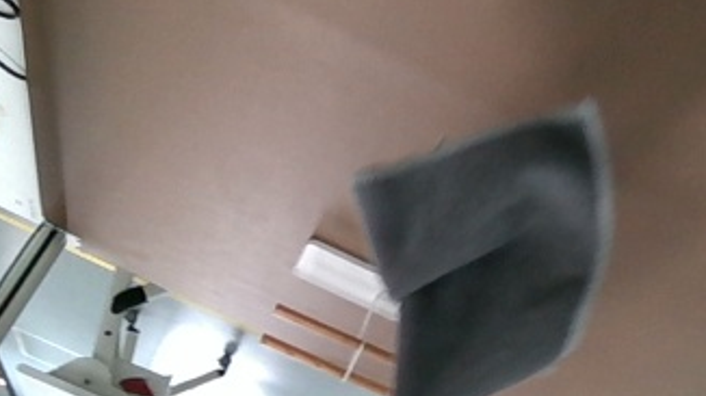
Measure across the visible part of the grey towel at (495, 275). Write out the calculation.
Real span ≈ 15.7 cm
Edge pixels: (455, 148), (528, 375)
Span in pixels = sqrt((528 - 455)^2 + (375 - 148)^2) = 238 px
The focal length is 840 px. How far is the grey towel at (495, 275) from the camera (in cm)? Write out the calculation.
Distance from the camera = focal length * real span / span in pixels = 840 * 15.7 / 238 = 55.4 cm
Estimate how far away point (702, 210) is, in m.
0.794
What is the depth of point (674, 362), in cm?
104.2
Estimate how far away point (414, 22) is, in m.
0.721
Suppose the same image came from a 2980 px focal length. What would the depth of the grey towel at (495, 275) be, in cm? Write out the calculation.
Distance from the camera = focal length * real span / span in pixels = 2980 * 15.7 / 238 = 196.6 cm
